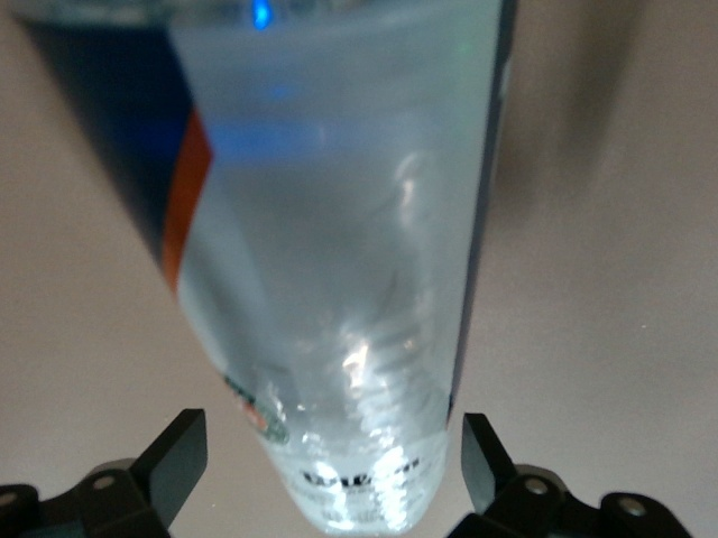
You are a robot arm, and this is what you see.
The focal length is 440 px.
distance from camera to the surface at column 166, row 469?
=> 4.7 inches
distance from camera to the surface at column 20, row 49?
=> 4.3 inches
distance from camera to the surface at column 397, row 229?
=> 3.1 inches
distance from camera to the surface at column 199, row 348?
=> 8.0 inches
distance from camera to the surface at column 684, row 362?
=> 8.7 inches
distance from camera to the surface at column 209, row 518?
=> 15.3 inches
